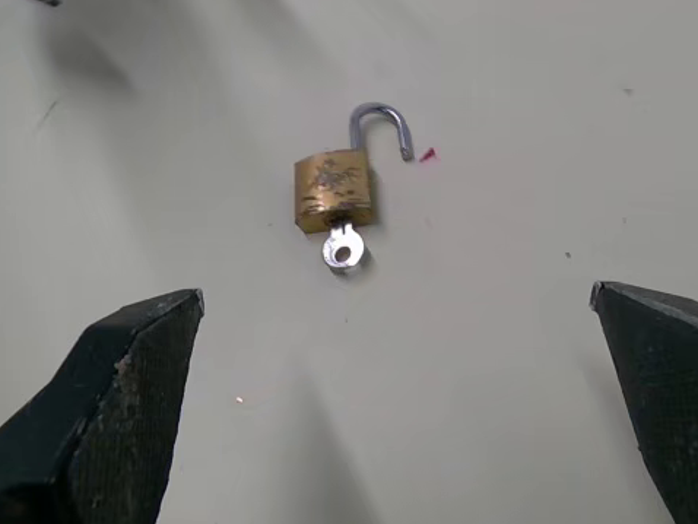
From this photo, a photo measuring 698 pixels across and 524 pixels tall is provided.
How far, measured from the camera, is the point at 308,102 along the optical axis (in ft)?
0.68

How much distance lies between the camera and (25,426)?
60 mm

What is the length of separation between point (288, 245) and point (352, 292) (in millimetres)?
26

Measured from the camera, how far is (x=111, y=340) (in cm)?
7.3

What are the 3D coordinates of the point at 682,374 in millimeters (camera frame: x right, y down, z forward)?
(45, 15, 77)

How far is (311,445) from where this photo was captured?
0.481ft

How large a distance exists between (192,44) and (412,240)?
0.13m

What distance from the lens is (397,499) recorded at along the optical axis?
0.452 ft

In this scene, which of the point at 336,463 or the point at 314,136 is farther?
the point at 314,136

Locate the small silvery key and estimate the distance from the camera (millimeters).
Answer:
(340, 250), 173 millimeters

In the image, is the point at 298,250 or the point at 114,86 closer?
the point at 298,250

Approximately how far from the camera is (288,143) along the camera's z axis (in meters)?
0.20

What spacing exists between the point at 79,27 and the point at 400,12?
0.14 metres

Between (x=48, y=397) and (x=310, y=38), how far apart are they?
0.637 feet

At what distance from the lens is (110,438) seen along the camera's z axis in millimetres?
64

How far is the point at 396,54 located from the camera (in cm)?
21.5

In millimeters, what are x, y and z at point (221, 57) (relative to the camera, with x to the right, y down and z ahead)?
(-51, -82, 228)

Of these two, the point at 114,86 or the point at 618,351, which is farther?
the point at 114,86
